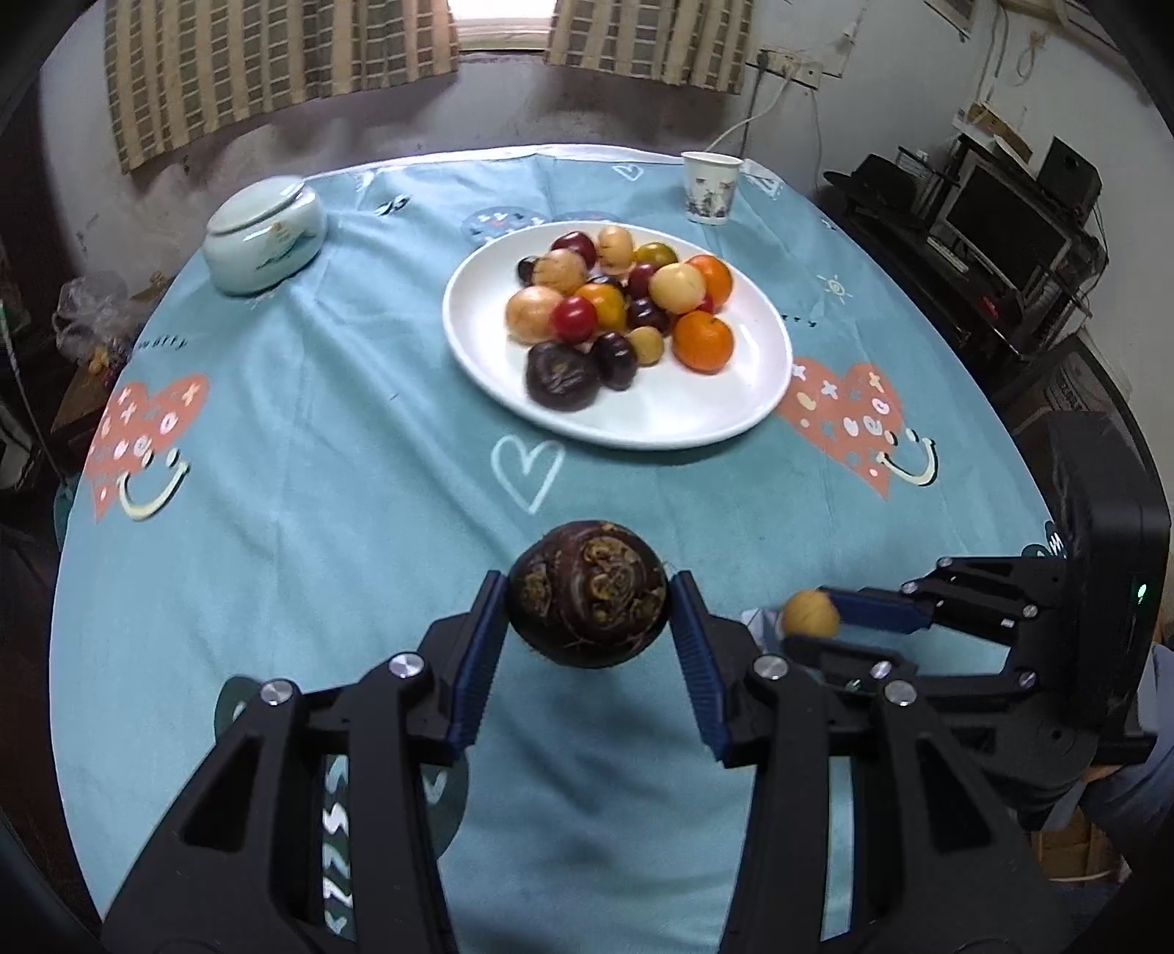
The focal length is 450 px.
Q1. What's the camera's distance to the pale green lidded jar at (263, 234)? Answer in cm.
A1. 28.6 cm

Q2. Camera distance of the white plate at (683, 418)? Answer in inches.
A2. 11.3 in

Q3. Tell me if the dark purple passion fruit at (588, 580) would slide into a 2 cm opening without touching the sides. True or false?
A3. False

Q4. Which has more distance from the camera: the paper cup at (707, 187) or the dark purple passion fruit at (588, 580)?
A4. The paper cup

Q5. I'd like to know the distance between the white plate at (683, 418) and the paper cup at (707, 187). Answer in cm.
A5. 32.5 cm

